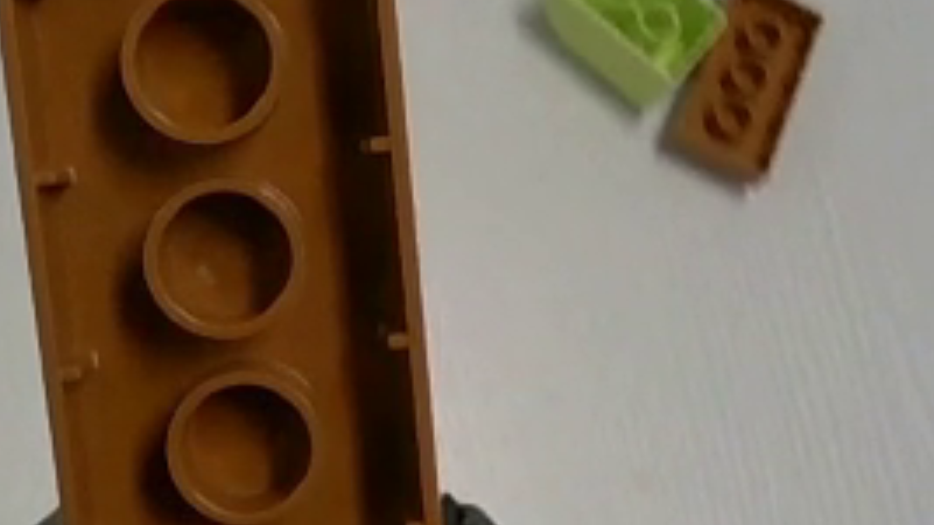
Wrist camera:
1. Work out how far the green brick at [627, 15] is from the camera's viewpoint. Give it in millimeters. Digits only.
409
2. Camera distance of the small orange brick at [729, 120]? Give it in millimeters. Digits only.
420
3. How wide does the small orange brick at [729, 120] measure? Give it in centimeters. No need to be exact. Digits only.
3
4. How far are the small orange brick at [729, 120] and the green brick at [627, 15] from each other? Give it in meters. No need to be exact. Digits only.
0.05
